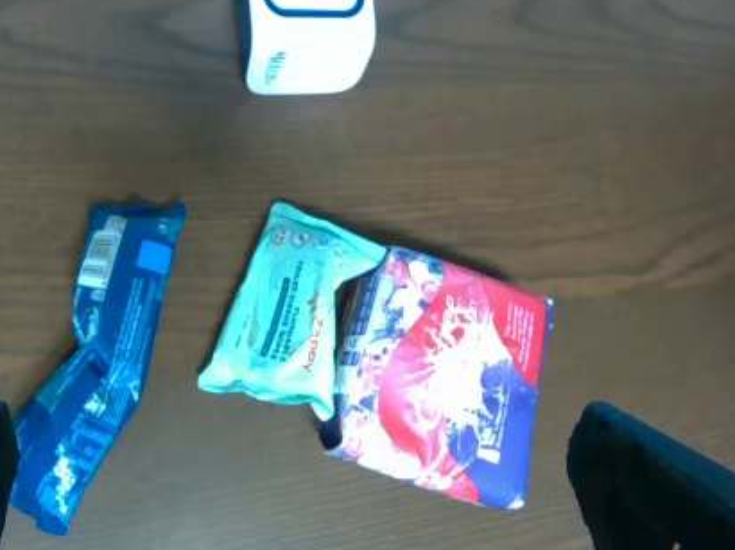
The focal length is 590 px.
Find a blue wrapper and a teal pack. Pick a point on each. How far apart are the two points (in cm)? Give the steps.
Blue wrapper: pixel (72, 421), depth ≈ 30.1 cm
Teal pack: pixel (271, 362), depth ≈ 33.5 cm
Difference across the image ≈ 10.5 cm
Depth difference = 33.5 − 30.1 = 3.4 cm
Total distance = √(difference across the image² + depth difference²) = √(10.5² + 3.4²) = 11.0 cm
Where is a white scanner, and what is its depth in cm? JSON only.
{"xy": [307, 20], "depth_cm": 37.9}
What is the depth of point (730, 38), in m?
0.590
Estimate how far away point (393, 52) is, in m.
0.473
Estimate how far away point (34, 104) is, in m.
0.383
